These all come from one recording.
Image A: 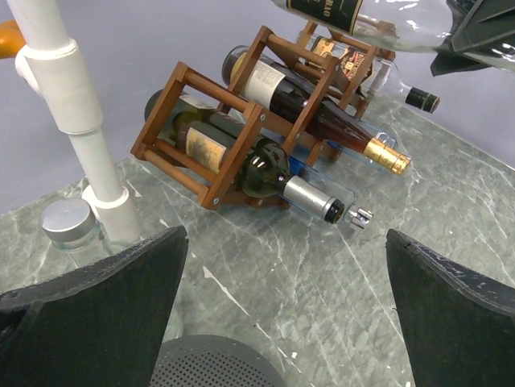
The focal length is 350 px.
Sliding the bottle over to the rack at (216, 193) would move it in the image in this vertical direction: down.
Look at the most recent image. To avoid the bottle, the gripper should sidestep right.
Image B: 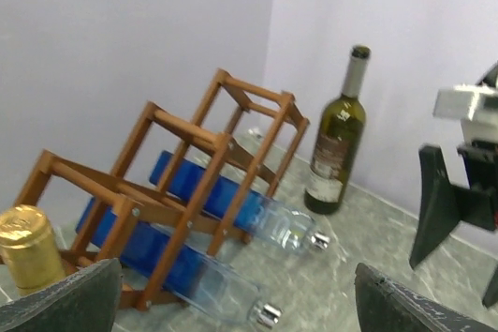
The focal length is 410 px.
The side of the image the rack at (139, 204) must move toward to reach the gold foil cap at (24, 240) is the left.
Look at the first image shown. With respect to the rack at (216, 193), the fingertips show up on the right side of the frame.
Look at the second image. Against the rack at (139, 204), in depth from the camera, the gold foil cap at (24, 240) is closer.
